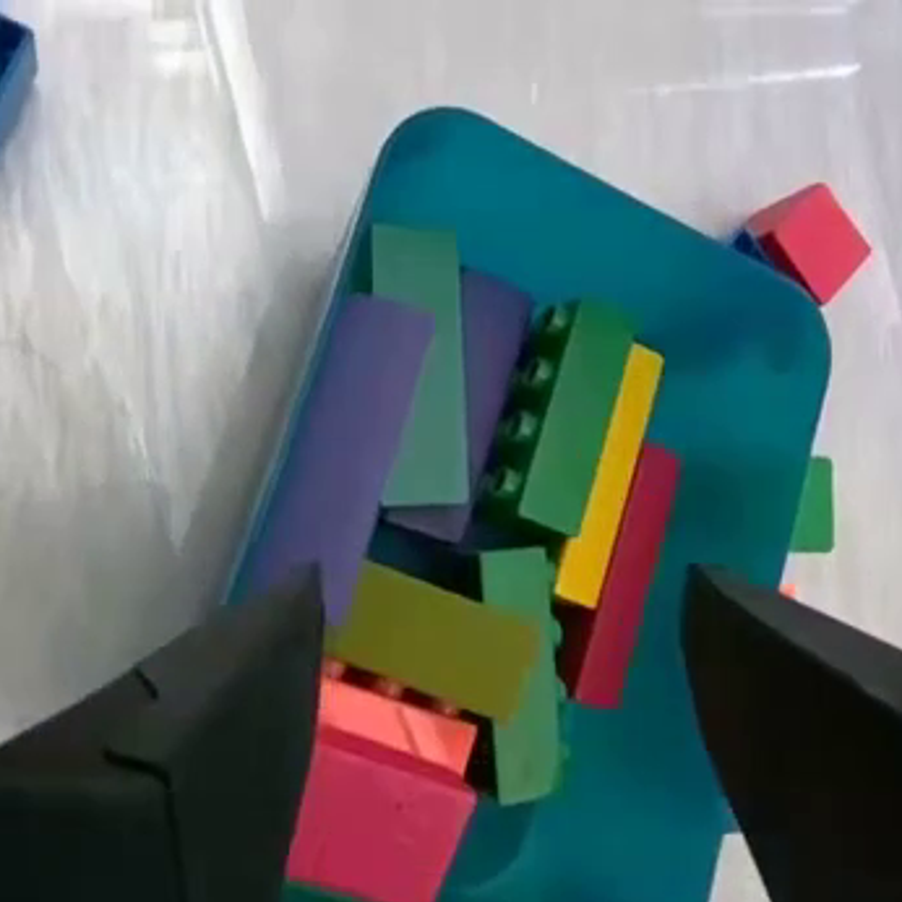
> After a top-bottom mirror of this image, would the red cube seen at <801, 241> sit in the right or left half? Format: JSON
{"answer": "right"}
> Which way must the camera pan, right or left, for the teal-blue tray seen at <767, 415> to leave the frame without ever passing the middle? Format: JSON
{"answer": "left"}
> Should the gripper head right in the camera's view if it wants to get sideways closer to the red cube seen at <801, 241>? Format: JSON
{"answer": "yes"}
